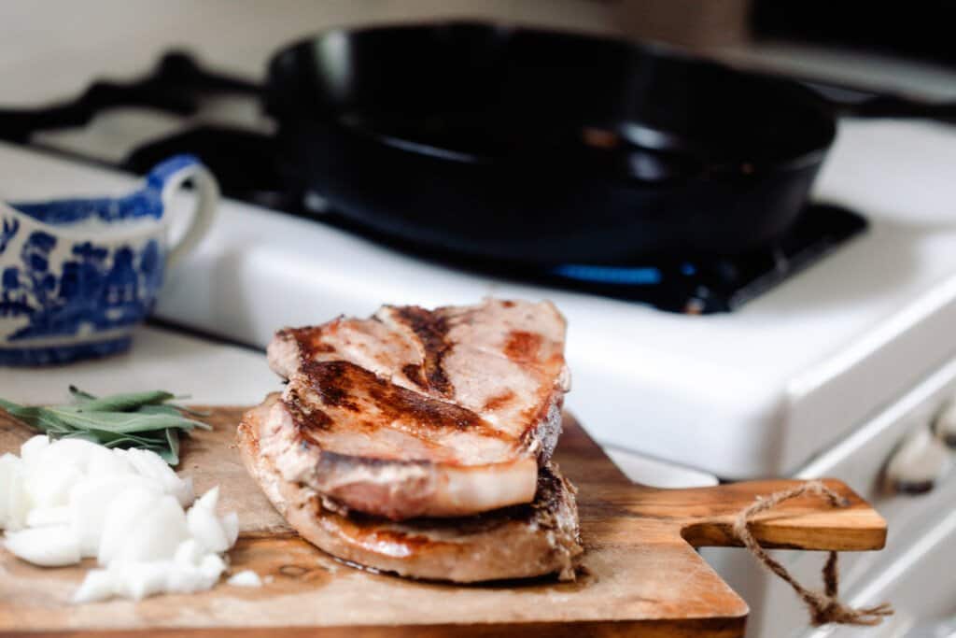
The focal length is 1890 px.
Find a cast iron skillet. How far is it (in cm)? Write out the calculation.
Pixel: (544, 142)
Endpoints: (273, 115), (815, 168)
Span in the image = √((815 − 273)² + (168 − 115)²) = 545 px
Real span ≈ 26.0 cm
Depth = focal length × real span ÷ span in the image = 1890 × 26.0 ÷ 545 = 90.2 cm
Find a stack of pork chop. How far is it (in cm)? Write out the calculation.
Pixel: (423, 440)
Endpoints: (250, 411), (569, 483)
Span in the image = √((569 − 250)² + (483 − 411)²) = 327 px
Real span ≈ 10.5 cm
Depth = focal length × real span ÷ span in the image = 1890 × 10.5 ÷ 327 = 60.7 cm
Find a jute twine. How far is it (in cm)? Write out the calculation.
Pixel: (831, 573)
Endpoints: (758, 496), (867, 625)
Span in the image = √((867 − 758)² + (625 − 496)²) = 169 px
Real span ≈ 6.0 cm
Depth = focal length × real span ÷ span in the image = 1890 × 6.0 ÷ 169 = 67.1 cm
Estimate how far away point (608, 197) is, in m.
0.74
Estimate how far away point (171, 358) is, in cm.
78.9
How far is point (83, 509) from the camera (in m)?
0.58
